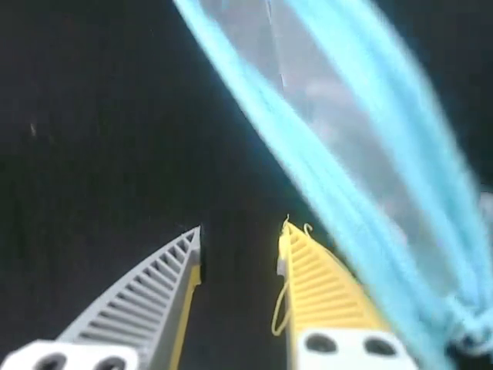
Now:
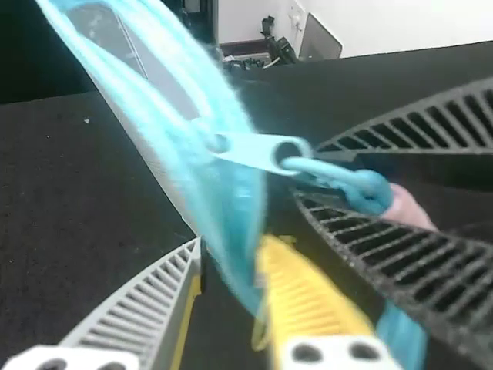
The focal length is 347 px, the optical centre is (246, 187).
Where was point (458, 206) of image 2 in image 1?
out of view
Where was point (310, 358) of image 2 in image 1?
on the gripper
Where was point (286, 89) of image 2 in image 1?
out of view
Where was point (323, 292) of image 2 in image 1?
on the gripper
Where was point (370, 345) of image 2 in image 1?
on the gripper
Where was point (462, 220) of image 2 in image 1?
out of view
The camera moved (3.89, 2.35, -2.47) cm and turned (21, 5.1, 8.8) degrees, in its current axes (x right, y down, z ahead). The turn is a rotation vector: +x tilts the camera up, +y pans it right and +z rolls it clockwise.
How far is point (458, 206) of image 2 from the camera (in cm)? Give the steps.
In image 1: out of view, so can't triangulate
Estimated depth ≈ 34.4 cm
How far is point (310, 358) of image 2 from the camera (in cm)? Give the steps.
In image 1: it moves with the camera, so can't triangulate
Estimated depth ≈ 7.6 cm
